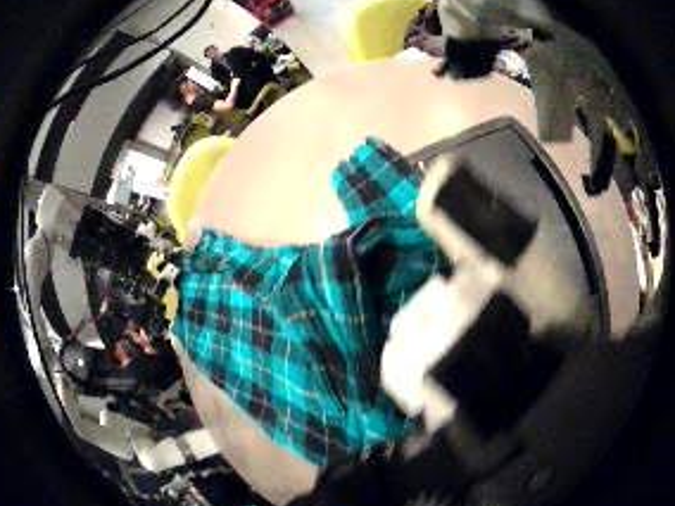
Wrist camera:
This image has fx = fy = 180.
For this image, determine the depth of the surface at (250, 302).
Estimated at 7.5 inches.
Tell me the distance between the camera and the surface at (322, 269).
Estimated at 4.0 inches.
I want to know how far the surface at (255, 241) is from the camera.
9.3 inches or so.
Checking: how far is the surface at (348, 160) from my camera right now?
6.6 inches or so.
Is the surface at (224, 155) at less than 8 inches from the camera?
no
